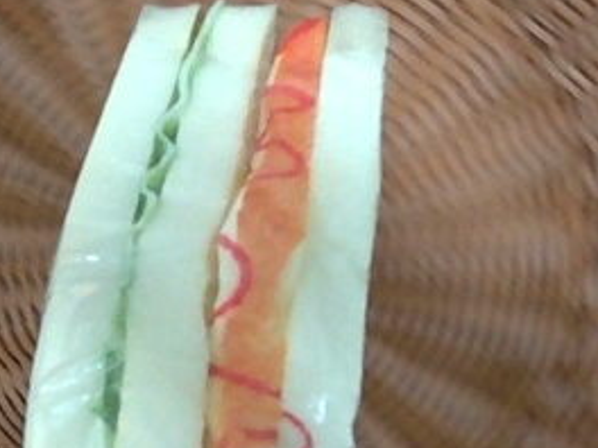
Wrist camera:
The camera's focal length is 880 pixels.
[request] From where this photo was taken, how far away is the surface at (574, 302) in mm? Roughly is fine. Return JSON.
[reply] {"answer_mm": 272}
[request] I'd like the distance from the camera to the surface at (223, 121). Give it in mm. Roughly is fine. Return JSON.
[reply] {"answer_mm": 150}
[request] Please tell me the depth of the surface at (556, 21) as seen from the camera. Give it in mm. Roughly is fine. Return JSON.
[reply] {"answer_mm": 249}
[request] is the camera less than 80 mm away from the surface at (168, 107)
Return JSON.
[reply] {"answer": false}
